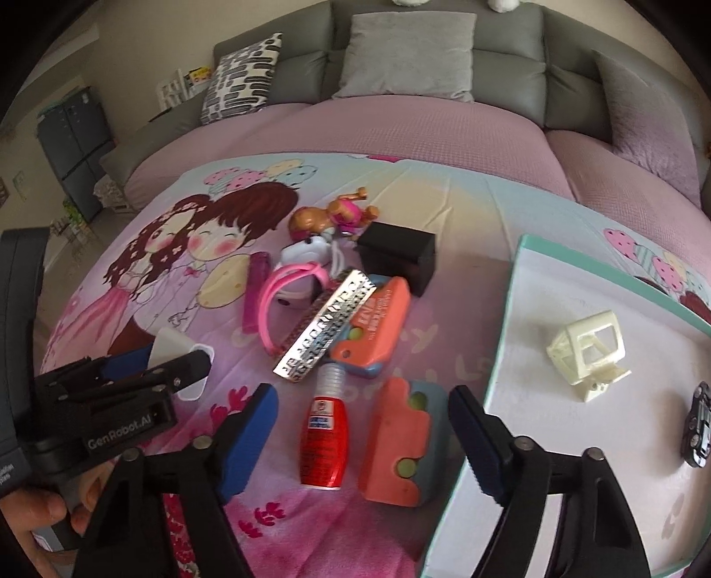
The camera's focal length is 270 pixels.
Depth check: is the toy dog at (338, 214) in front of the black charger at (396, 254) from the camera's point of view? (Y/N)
N.
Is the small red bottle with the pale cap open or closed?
The red bottle is closed, with its cap on.
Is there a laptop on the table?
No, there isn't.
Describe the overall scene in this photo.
A table with a colourful cartoon-printed cover holds a cluster of small toys and household items, next to a white tray with a green rim. Black gripper parts reach in from the edges of the view. Behind the table is a grey sofa with pink seat covers and several cushions.
